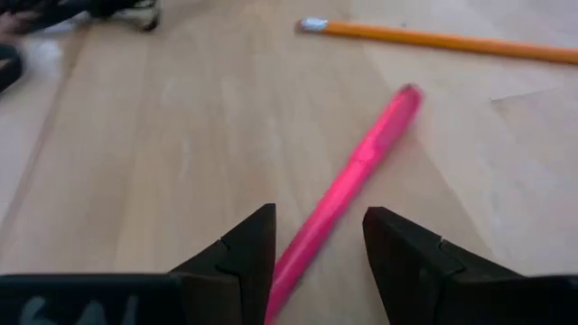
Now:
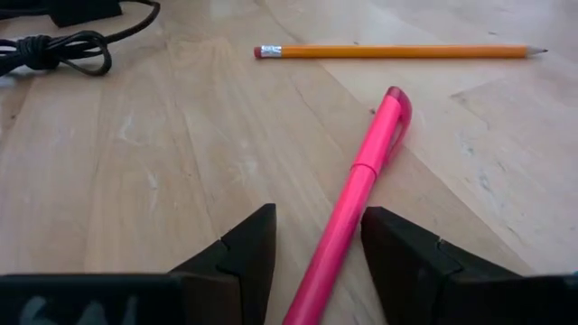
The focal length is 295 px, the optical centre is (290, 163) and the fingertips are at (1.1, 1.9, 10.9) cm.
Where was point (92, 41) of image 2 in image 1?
out of view
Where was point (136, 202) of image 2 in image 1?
[171, 167]
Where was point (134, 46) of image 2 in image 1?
[184, 2]
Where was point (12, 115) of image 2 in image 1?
[71, 62]
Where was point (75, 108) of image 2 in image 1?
[124, 63]
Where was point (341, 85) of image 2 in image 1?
[377, 71]
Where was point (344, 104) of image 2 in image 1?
[376, 93]
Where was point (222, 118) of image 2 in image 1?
[255, 92]
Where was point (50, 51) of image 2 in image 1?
[106, 1]
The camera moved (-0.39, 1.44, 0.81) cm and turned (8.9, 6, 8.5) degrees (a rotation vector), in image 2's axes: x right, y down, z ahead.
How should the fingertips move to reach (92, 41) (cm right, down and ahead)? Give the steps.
Same point in image 1: out of view, so can't triangulate
Depth by eye: about 19.2 cm
Right of the camera: about -13.1 cm
Down from the camera: about -8.1 cm
From the fingertips = (right, down, depth) - fingertips = (-13.1, -8.1, 19.2) - (1.1, 1.9, 10.9) = (-14.2, -10.0, 8.3) cm
Between the fingers? no
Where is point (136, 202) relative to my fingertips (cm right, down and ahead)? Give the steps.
Same point in image 1: (171, 167)
Lens distortion: small
With the camera's turn undone = (171, 167) rotated by (-8.9, -6, -8.5) degrees = (136, 236)
Shift in y = 236 - 202 = 34 px
Pixels from centre = 236 - 163 = 73 px
Depth = (focal length * move down - pixels from centre * move ahead) / shift = (295 * 1.44 - 73 * 0.81) / 34 = (424.8 - 59.13) / 34 = 365.67 / 34 = 10.8 cm
Right of the camera = (x - centre x) * depth / focal length = (136 - 290) * 10.8 / 295 = -5.6 cm
Down from the camera = (y - centre y) * depth / focal length = (202 - 163) * 10.8 / 295 = 1.4 cm
From the fingertips = (right, down, depth) - fingertips = (-5.6, 1.4, 10.8) - (1.1, 1.9, 10.9) = (-6.7, -0.5, -0.1) cm
Between the fingers? no
